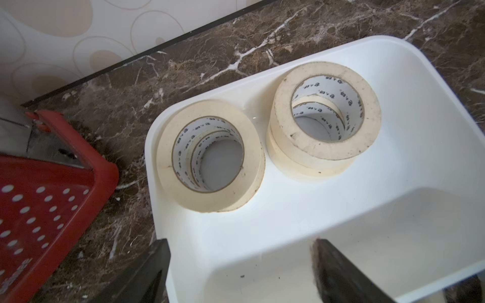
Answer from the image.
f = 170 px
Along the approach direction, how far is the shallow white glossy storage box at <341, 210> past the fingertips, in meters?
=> Approx. 0.111 meters.
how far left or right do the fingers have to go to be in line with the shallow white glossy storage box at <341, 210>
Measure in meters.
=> That's 0.137 meters right.
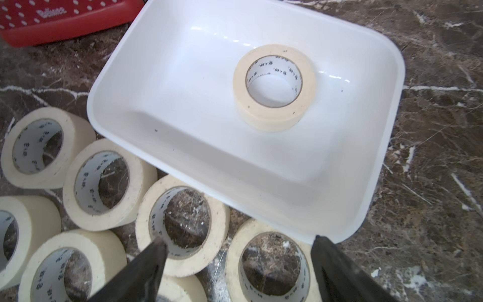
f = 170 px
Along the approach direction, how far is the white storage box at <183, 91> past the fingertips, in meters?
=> Approx. 0.236 meters.
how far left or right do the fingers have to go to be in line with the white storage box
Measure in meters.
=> That's 0.101 meters left.
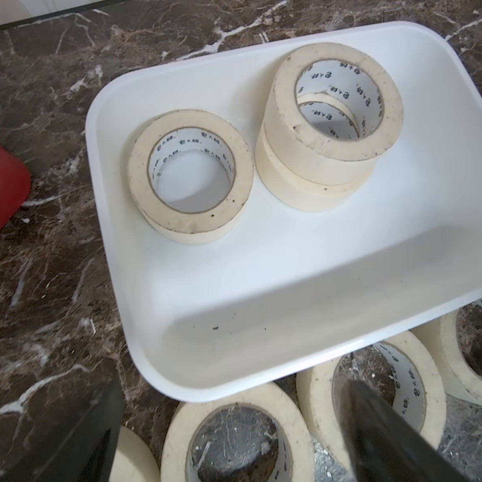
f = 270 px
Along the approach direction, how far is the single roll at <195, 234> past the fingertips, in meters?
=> Approx. 0.150 meters.
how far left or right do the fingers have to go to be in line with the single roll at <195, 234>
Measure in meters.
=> That's 0.031 meters left.
